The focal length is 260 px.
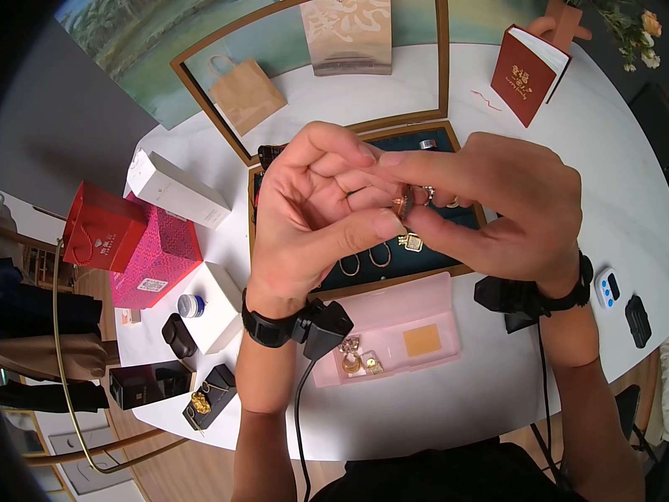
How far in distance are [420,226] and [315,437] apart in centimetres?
39.0

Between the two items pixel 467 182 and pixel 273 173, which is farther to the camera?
pixel 273 173

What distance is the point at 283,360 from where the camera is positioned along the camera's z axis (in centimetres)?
25.2

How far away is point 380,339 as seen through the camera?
343mm

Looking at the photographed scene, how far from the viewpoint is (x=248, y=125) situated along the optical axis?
528 mm

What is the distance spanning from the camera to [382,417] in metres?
0.320

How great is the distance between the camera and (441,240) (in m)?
0.124

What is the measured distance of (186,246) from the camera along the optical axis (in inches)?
16.66

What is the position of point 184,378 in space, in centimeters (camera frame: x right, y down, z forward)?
(-29.5, 23.7, 38.8)

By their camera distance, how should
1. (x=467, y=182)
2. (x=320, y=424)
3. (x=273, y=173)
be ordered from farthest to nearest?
(x=320, y=424)
(x=273, y=173)
(x=467, y=182)

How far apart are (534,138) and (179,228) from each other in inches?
26.79

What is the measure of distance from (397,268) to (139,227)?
1.537 feet

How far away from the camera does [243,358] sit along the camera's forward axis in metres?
0.259

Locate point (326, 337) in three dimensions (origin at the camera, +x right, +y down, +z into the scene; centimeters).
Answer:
(-0.8, 7.4, 21.3)

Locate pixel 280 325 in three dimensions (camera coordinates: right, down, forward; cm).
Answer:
(-4.8, 6.4, 21.2)

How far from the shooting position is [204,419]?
1.206 feet

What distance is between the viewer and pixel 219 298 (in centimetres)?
36.6

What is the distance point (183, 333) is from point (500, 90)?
30.29 inches

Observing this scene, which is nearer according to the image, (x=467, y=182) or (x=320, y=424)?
(x=467, y=182)

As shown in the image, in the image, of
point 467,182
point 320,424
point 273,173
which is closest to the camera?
point 467,182

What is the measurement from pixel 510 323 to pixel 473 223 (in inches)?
10.24

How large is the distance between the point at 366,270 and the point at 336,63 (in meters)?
0.441
